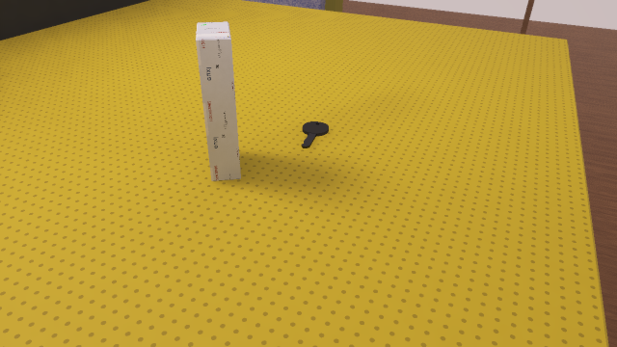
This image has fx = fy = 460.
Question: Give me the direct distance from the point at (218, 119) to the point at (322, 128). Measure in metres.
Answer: 0.140 m

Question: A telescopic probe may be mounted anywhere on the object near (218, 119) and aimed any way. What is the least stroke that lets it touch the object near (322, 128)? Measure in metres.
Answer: 0.061 m

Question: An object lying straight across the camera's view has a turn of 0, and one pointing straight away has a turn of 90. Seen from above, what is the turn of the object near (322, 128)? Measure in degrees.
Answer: 83 degrees

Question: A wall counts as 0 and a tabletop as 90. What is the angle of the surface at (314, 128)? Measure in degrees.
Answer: 89 degrees

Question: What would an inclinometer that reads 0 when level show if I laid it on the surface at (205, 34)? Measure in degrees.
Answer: 1 degree

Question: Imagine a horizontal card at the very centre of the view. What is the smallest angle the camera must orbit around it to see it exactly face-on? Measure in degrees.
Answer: 58 degrees

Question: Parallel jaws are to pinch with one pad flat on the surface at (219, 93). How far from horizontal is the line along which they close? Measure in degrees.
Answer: 0 degrees

